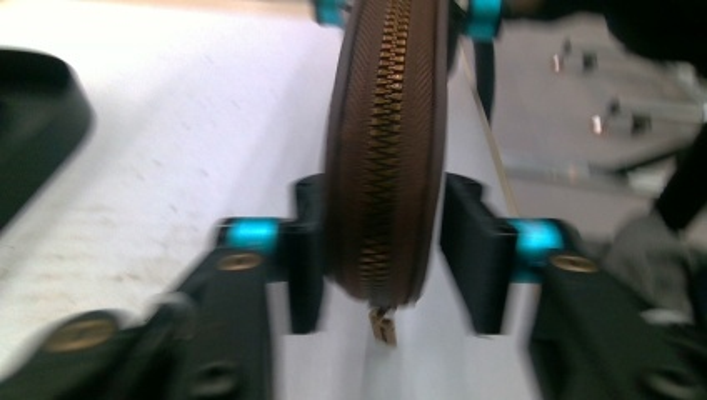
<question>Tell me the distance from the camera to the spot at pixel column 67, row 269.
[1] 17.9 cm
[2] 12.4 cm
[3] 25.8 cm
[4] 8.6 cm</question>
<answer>1</answer>
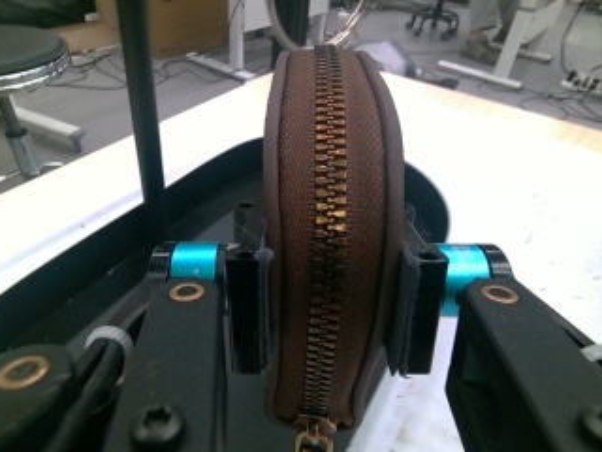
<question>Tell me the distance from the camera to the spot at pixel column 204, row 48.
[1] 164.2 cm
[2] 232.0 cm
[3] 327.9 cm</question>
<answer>2</answer>
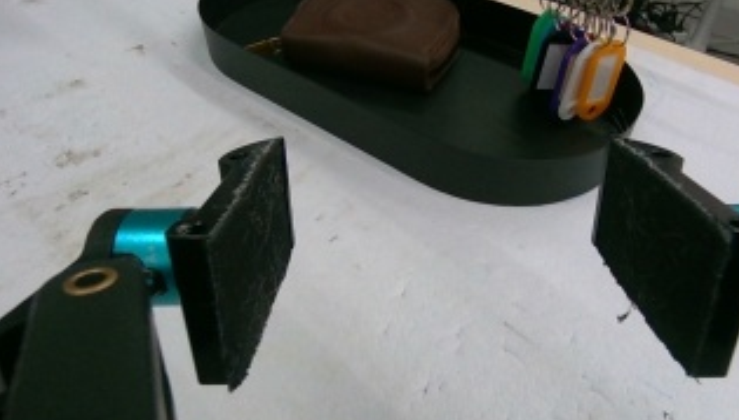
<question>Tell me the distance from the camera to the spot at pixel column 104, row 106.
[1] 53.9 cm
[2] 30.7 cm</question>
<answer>2</answer>
